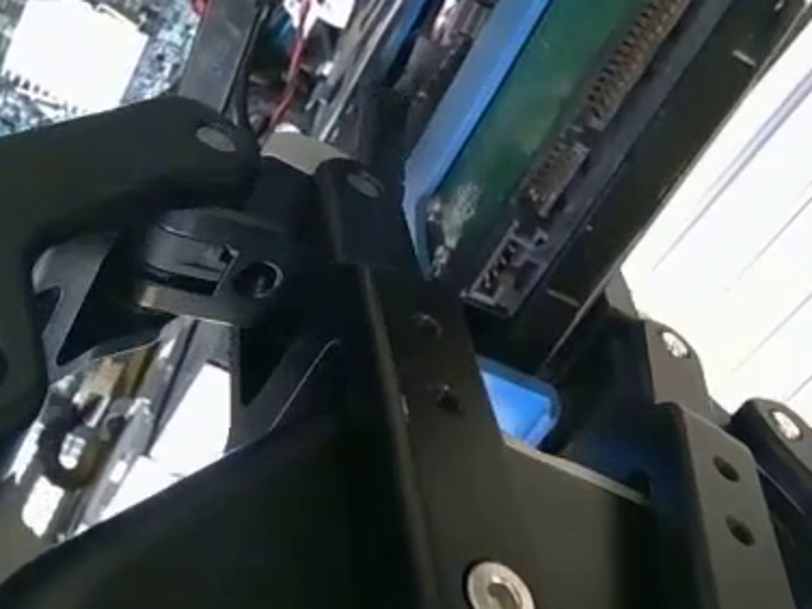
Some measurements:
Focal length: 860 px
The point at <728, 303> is 0.0 in above the tabletop.
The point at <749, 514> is 10.9 in above the tabletop.
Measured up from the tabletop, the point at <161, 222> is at 10.1 in.
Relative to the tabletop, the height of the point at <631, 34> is 9.0 in.
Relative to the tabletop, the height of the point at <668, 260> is 0.0 in.
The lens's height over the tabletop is 13.3 in.
